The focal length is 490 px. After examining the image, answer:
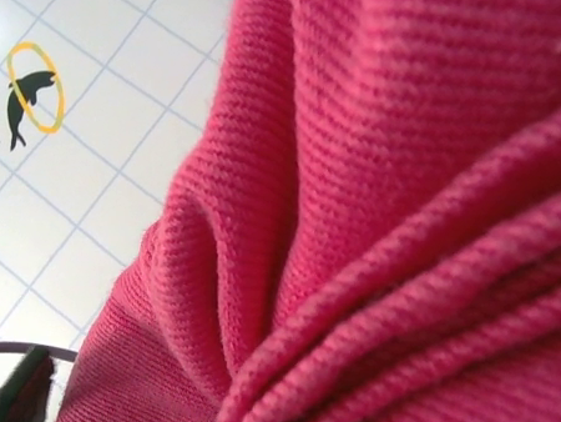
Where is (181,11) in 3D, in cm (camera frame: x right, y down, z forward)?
(-11.3, -22.6, 57.2)

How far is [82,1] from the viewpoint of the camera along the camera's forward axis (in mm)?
588

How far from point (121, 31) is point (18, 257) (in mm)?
280

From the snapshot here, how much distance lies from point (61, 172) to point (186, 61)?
0.186m

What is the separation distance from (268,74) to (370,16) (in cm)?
1.9

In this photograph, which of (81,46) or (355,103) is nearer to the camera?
(355,103)

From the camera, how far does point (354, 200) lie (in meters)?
0.066

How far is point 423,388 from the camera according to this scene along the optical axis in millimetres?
60

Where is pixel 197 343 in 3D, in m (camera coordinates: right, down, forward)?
(-0.015, 0.024, 0.088)

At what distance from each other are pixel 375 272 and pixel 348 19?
3.3cm

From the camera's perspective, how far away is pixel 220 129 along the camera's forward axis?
0.078 meters

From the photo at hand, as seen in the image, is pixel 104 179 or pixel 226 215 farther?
pixel 104 179

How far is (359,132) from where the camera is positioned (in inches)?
2.54

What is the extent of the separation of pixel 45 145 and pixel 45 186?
0.048m

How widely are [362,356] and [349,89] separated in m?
0.035

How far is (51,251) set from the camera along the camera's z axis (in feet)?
1.765

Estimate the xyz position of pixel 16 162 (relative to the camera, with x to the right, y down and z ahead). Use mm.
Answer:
(-298, -54, 561)

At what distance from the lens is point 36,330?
52.4 centimetres

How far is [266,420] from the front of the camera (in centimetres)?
6.2

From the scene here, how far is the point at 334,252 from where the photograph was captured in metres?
0.069

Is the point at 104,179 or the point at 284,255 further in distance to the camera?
the point at 104,179
